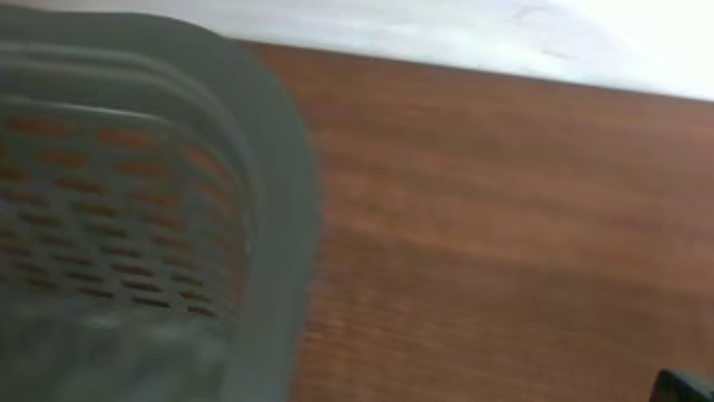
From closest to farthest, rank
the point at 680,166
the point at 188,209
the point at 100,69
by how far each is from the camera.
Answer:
the point at 100,69 < the point at 188,209 < the point at 680,166

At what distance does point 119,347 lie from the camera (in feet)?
1.40

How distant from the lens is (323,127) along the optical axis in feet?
1.74

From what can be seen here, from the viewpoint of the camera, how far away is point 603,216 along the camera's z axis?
498mm

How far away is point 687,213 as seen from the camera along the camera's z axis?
1.636 feet

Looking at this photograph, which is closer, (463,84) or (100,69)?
(100,69)

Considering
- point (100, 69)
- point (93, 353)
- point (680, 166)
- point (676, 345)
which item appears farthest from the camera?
point (680, 166)

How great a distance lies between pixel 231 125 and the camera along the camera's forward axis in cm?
20.5

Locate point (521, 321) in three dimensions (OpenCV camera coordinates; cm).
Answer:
(10.6, 7.8, 46.8)

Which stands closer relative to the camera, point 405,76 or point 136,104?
point 136,104

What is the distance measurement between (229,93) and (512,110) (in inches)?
14.33

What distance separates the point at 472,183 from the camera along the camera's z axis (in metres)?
0.51

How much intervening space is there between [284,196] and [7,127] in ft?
0.44

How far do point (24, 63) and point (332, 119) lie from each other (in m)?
0.33

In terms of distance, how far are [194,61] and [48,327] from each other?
0.29 metres

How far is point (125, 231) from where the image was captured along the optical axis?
0.33 metres

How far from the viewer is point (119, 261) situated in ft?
1.19

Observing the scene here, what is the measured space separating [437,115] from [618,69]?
13.6 centimetres

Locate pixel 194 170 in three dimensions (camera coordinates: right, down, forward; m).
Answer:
(-0.061, -0.011, 0.257)

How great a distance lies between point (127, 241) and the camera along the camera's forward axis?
337mm

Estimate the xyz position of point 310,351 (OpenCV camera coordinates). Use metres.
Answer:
(-0.031, 0.098, 0.459)

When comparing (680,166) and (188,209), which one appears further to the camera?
(680,166)

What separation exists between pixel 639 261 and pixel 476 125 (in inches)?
5.77
